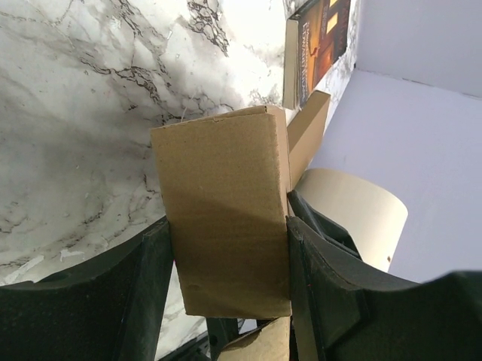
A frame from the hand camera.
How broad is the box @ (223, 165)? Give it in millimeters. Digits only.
52
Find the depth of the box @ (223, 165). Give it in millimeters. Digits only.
120
